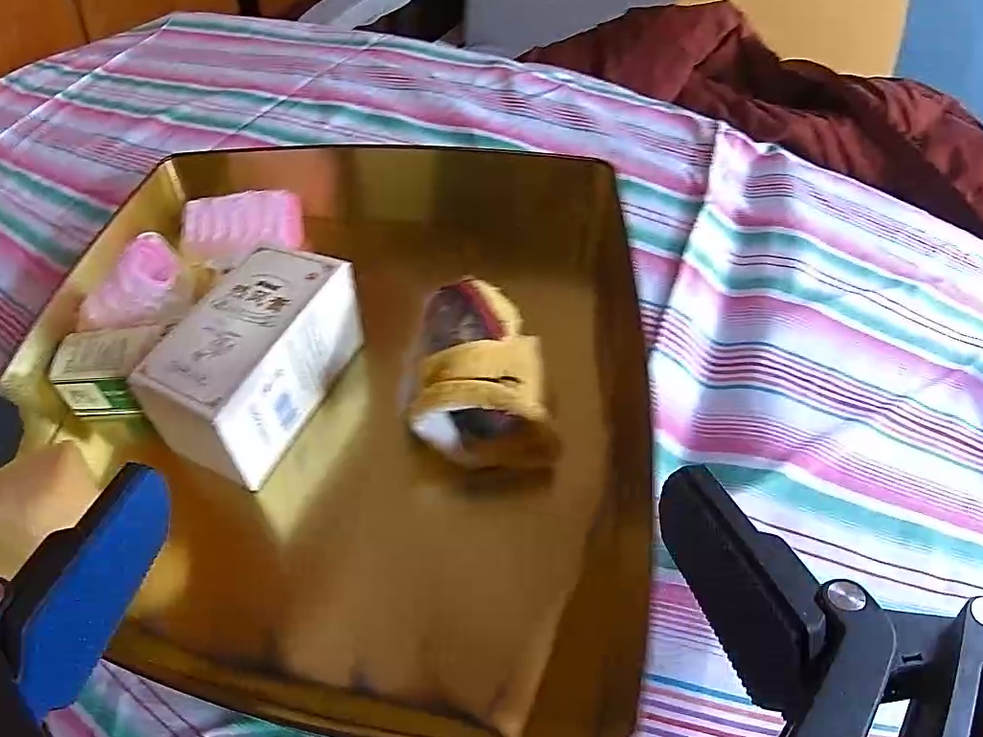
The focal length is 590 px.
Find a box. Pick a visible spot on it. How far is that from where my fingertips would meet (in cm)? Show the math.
Where the fingertips would meet: pixel (418, 458), depth ≈ 12.9 cm
Box: pixel (237, 378), depth ≈ 21.5 cm
Forward = object depth - fingertip depth = 21.5 - 12.9 = 8.6 cm
Right of the fingertips ≈ -6.7 cm
Down from the fingertips ≈ -0.5 cm
Total distance = √(forward² + right² + down²) = √(8.6² + (-6.7)² + (-0.5)²) = 10.9 cm
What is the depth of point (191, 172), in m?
0.35
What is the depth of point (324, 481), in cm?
24.3
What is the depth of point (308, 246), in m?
0.35
